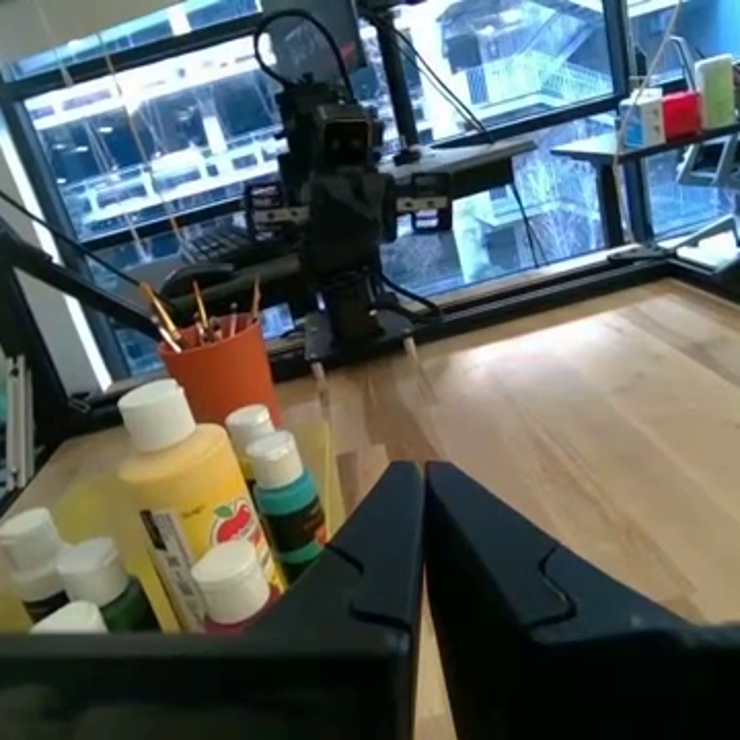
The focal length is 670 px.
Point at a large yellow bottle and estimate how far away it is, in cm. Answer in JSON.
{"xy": [181, 479], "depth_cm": 27.2}
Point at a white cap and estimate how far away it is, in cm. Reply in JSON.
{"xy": [159, 422], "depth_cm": 27.2}
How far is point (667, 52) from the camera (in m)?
3.461
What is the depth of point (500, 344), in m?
0.699
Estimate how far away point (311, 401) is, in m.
0.683
